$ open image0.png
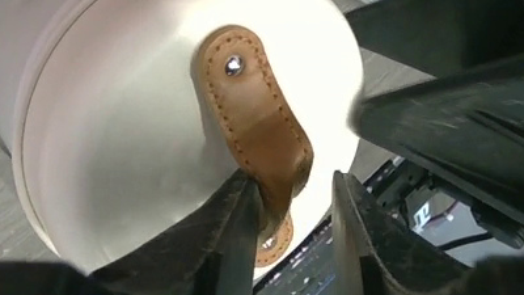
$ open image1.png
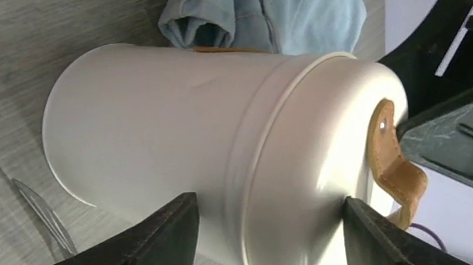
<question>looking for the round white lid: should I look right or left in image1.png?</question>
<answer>right</answer>
